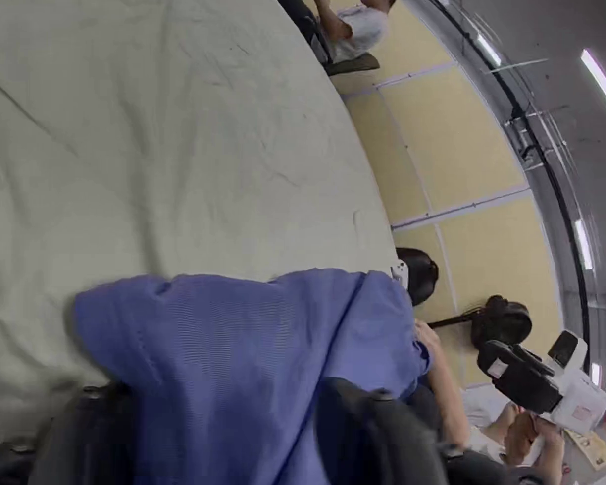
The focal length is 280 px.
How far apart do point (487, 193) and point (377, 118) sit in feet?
2.79

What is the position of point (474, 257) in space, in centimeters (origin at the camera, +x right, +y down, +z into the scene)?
(98.2, 7.4, 144.3)

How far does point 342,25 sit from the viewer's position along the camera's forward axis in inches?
51.07

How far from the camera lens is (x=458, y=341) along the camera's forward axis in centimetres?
139.4

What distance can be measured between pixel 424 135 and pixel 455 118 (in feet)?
0.85

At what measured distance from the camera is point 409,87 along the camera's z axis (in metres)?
1.72

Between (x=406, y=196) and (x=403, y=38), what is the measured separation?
4.328ft

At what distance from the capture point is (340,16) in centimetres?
130.1

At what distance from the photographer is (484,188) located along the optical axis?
147.0 cm

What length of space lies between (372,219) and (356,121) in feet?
4.49

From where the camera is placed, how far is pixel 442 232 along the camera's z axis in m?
1.53

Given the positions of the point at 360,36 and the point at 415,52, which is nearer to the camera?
the point at 360,36

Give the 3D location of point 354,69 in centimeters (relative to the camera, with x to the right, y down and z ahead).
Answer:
(33.9, -99.0, 144.4)

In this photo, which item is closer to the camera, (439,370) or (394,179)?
(439,370)

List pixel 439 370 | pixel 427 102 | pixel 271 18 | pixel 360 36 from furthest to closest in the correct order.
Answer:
1. pixel 427 102
2. pixel 360 36
3. pixel 439 370
4. pixel 271 18

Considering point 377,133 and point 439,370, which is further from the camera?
point 377,133

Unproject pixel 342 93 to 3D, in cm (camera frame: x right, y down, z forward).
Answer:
(32.7, -107.8, 188.9)

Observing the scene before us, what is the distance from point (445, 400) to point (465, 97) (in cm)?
180.1

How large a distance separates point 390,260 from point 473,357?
3.149 ft

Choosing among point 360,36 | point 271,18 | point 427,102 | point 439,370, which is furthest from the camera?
point 427,102

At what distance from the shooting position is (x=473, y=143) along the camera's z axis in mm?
1523

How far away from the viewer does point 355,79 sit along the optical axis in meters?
1.88

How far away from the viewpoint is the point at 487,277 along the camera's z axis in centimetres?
140.0
